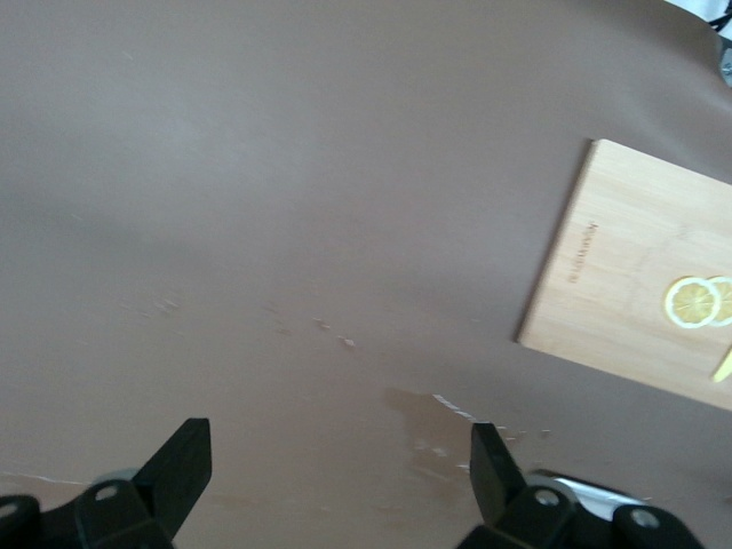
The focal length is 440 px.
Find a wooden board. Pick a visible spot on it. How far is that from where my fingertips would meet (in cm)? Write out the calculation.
Where the fingertips would meet: pixel (341, 447), depth ~ 16.4 cm
Wooden board: pixel (646, 223), depth ~ 48.9 cm
Forward = object depth - fingertip depth = 48.9 - 16.4 = 32.5 cm
Right of the fingertips ~ 31.8 cm
Down from the fingertips ~ -12.4 cm
Total distance = sqrt(forward**2 + right**2 + down**2) = sqrt(32.5**2 + 31.8**2 + (-12.4)**2) = 47.1 cm
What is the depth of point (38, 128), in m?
0.455
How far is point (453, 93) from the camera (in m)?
0.469
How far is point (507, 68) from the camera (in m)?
0.468
